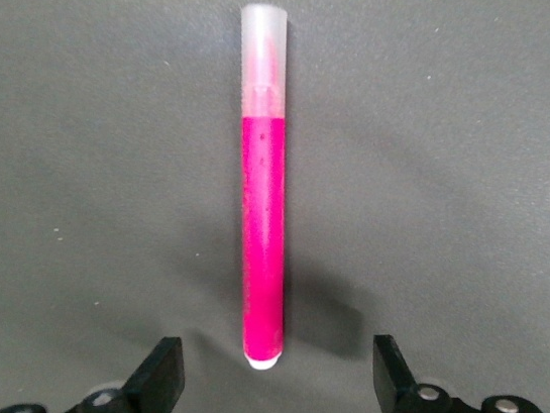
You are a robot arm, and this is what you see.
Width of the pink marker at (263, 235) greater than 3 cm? no
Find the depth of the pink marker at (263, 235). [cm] 14.7 cm
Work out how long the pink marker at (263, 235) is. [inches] 5.3 in
